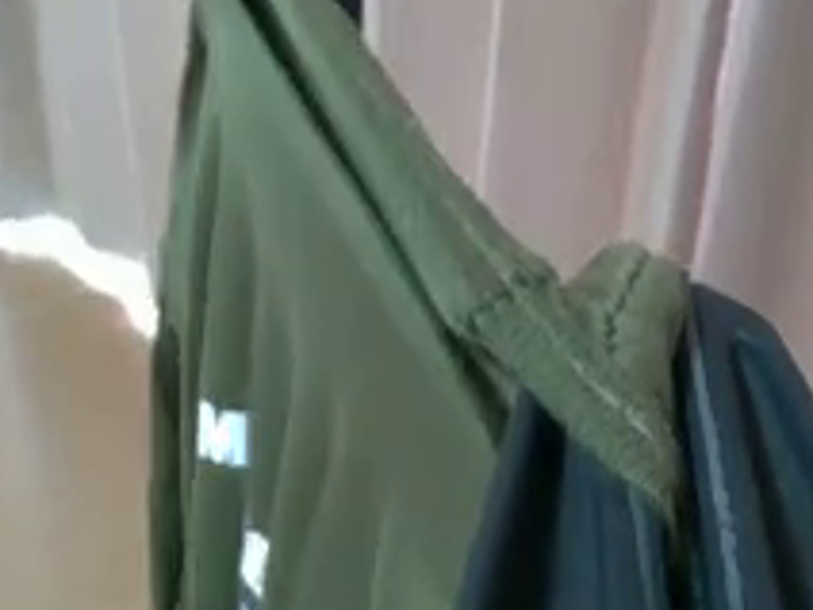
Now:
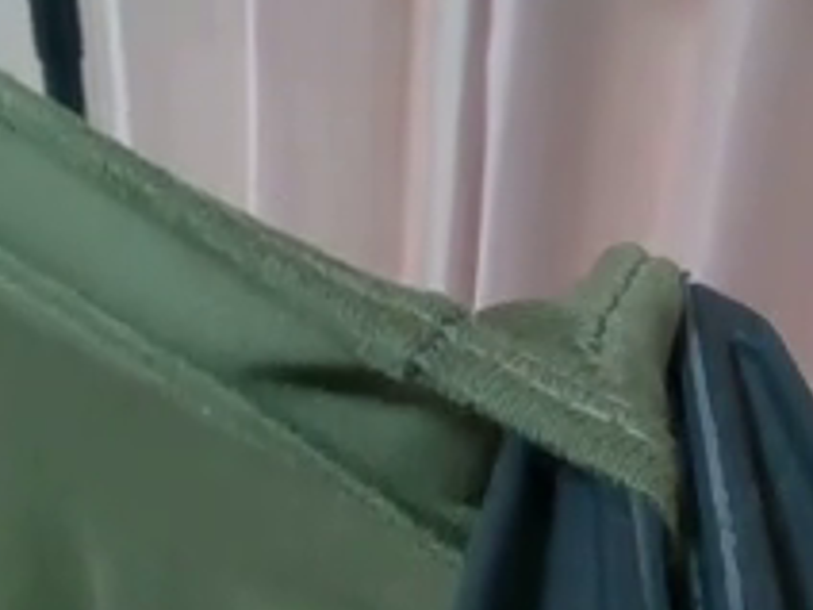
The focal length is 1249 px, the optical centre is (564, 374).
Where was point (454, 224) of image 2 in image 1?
[671, 237]
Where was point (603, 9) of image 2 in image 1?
out of view
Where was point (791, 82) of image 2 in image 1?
out of view
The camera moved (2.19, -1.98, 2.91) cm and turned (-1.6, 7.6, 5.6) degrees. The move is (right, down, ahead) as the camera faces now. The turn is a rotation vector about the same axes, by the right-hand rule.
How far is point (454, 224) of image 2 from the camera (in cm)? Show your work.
Match in image 1: (671, 237)
Lens distortion: small
Without the rotation = (671, 237) rotated by (1.6, -7.6, -5.6) degrees = (490, 200)
Disparity in x = 490 - 454 = 36 px
Pixels from centre = 490 - 564 = -74 px
Depth = (focal length × move right - pixels from centre × move ahead) / disparity = (1249 × 2.19 - (-74) × 2.91) / 36 = (2735.31 - (-215.34)) / 36 = 2950.65 / 36 = 82.0 cm
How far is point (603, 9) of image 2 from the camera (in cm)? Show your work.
Match in image 1: out of view, so can't triangulate
Estimated depth ≈ 71.9 cm
